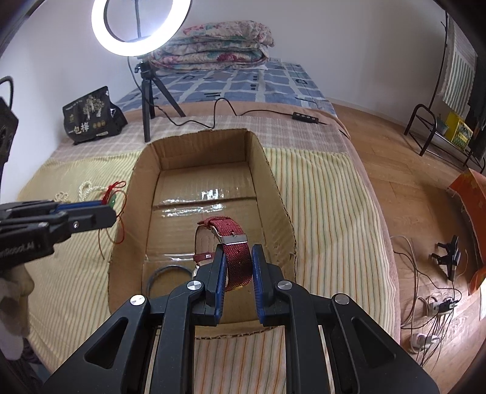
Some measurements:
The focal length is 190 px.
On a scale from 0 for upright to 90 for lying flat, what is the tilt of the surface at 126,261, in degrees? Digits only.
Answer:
6
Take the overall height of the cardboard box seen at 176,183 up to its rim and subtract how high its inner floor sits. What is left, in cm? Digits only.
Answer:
5.5
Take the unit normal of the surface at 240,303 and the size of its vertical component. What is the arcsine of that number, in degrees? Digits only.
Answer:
86
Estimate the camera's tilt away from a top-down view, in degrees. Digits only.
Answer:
39
